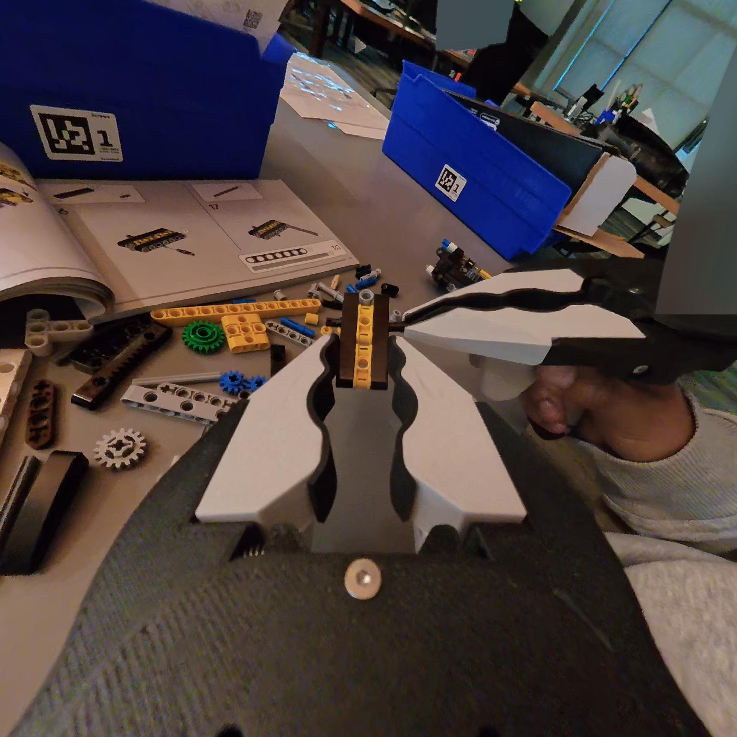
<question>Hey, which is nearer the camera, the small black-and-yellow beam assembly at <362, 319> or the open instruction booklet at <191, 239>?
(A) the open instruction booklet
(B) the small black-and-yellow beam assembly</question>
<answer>B</answer>
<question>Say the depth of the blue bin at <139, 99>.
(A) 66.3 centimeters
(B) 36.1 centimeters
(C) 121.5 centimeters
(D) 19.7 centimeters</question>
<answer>D</answer>
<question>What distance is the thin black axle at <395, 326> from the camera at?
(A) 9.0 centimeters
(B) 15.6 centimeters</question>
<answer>B</answer>
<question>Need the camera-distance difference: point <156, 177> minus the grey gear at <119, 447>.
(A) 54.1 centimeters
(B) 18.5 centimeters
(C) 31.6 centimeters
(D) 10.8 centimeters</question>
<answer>D</answer>
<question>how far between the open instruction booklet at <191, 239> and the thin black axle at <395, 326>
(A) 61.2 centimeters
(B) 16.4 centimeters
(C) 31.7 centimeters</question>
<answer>B</answer>
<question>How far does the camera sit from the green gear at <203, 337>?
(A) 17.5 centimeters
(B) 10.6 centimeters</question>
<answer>A</answer>
